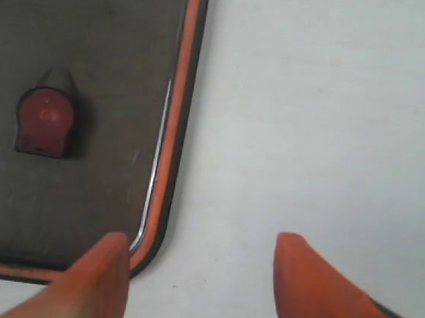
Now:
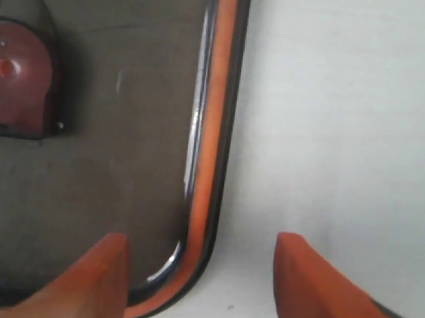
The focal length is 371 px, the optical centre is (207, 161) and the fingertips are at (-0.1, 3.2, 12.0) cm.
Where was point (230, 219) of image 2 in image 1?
[178, 220]
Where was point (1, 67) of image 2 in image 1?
[43, 114]
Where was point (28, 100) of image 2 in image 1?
[56, 134]
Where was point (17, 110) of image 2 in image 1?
[49, 140]
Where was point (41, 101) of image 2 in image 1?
[64, 135]
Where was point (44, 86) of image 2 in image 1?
[67, 127]
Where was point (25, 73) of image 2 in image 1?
[57, 119]
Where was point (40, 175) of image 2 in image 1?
[55, 182]
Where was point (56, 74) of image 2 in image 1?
[75, 121]
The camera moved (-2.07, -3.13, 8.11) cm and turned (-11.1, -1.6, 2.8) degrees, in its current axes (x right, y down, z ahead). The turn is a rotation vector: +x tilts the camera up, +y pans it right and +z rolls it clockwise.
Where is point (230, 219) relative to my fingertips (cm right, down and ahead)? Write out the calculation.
Same point in image 1: (178, 220)
Lens distortion: small
With the camera's turn undone = (178, 220) rotated by (11.1, 1.6, -2.8) degrees = (190, 149)
Parallax in y = 149 - 219 = -70 px
Pixels from centre = 149 - 161 = -12 px
Depth = (focal length * move down - pixels from centre * move ahead) / parallax = (371 * (-3.13) - (-12) * 8.11) / (-70) = (-1161.23 - (-97.32)) / (-70) = -1063.91 / (-70) = 15.2 cm
Right of the camera = (x - centre x) * depth / focal length = (230 - 207) * 15.2 / 371 = 0.9 cm
Down from the camera = (y - centre y) * depth / focal length = (219 - 161) * 15.2 / 371 = 2.4 cm
From the fingertips = (right, down, depth) - fingertips = (0.9, 2.4, 15.2) - (-0.1, 3.2, 12.0) = (1.0, -0.8, 3.2) cm
Would closing now pinch that exact spot? no
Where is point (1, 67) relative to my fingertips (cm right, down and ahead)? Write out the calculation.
Same point in image 1: (43, 114)
Lens distortion: small
With the camera's turn undone = (43, 114) rotated by (11.1, 1.6, -2.8) degrees = (45, 48)
Parallax in x = 45 - 1 = 44 px
Pixels from centre = 45 - 207 = -162 px
Depth = (focal length * move right - pixels from centre * move ahead) / parallax = (371 * (-2.07) - (-162) * 8.11) / 44 = (-767.97 - (-1313.82)) / 44 = 545.85 / 44 = 12.4 cm
Right of the camera = (x - centre x) * depth / focal length = (1 - 207) * 12.4 / 371 = -6.9 cm
Down from the camera = (y - centre y) * depth / focal length = (67 - 161) * 12.4 / 371 = -3.1 cm
From the fingertips = (right, down, depth) - fingertips = (-6.9, -3.1, 12.4) - (-0.1, 3.2, 12.0) = (-6.8, -6.3, 0.4) cm
Would closing now pinch that exact spot? no
